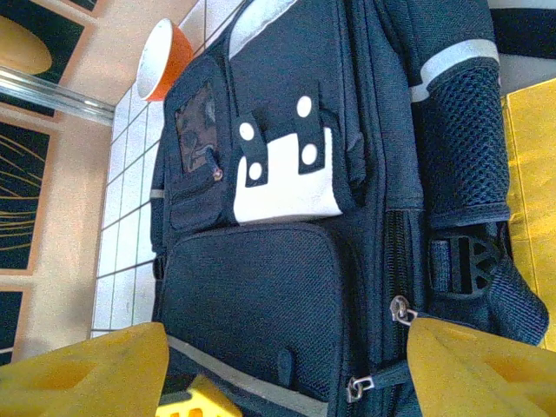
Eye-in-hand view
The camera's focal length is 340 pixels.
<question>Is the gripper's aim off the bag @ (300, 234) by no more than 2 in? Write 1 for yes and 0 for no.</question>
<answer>1</answer>
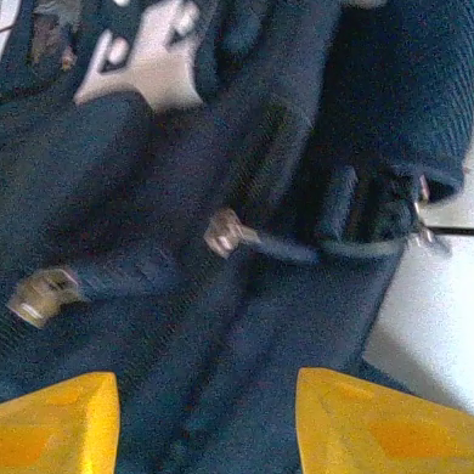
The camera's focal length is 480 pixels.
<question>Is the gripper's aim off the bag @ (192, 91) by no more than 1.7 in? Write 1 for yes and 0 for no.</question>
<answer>1</answer>
